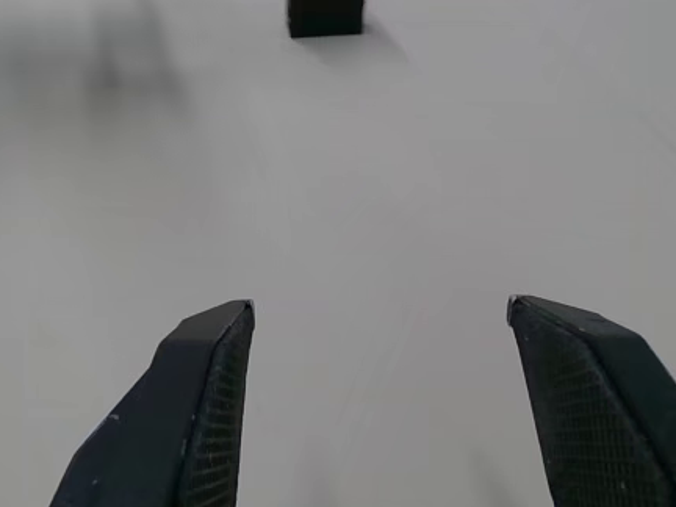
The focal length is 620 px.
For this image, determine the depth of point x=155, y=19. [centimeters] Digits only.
35.6

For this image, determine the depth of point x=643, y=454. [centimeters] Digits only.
6.3

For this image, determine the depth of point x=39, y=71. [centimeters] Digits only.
32.0

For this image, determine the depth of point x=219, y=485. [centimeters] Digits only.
7.2

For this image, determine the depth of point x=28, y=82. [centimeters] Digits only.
31.3

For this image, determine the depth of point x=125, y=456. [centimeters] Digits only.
6.2

